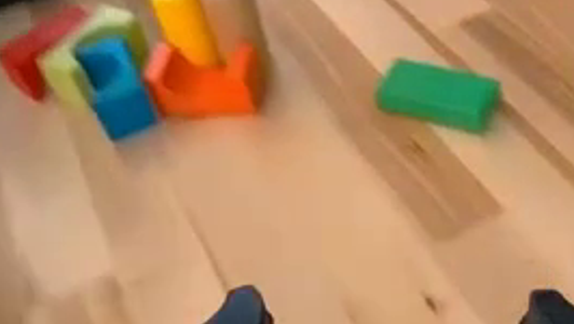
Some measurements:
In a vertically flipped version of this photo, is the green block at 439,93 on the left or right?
Right.
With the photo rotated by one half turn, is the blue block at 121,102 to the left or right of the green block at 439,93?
Right.
